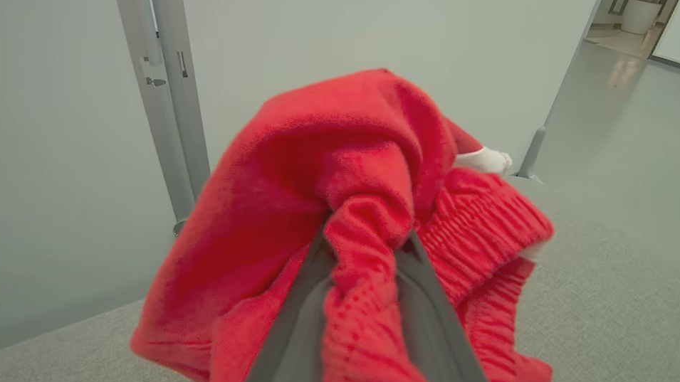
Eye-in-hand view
greater camera distance (the point at (305, 16), the point at (34, 116)) = the point at (305, 16)
greater camera distance (the point at (28, 96), the point at (126, 129)) = the point at (126, 129)
greater camera distance (the point at (652, 374), the point at (527, 164)) = the point at (527, 164)
camera-to-point at (257, 72) distance = 53.9 cm
